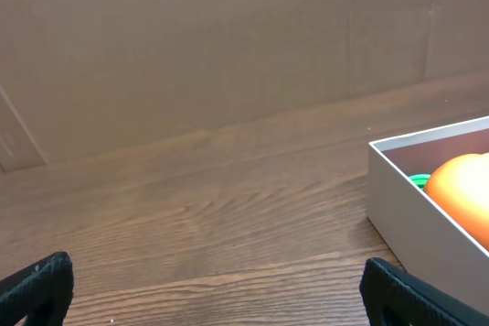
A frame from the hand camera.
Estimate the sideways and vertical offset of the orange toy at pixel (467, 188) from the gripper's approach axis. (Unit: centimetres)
17.9 centimetres to the right; 3.7 centimetres down.
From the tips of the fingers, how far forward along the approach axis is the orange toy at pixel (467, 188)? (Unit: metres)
0.111 metres.
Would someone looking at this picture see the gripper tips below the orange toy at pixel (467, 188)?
Yes.
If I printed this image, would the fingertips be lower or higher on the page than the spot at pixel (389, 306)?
Higher.
